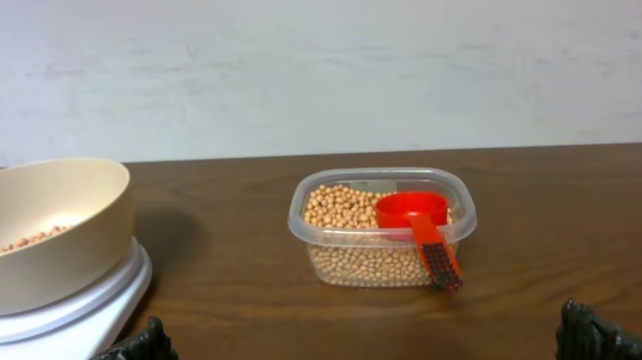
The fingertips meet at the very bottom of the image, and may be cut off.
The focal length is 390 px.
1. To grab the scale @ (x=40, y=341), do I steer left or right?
left
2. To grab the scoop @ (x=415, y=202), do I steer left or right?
right
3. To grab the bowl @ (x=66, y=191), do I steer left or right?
left
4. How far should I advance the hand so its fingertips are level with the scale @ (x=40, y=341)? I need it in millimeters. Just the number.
146
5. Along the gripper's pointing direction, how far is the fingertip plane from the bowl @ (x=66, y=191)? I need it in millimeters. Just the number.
275
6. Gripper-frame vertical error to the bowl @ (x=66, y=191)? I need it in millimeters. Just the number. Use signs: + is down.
65
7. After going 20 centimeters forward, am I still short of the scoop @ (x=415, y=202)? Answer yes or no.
yes
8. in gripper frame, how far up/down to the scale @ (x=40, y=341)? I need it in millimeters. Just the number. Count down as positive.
133
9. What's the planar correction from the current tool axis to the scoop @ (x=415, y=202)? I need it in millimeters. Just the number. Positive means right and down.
55, 71
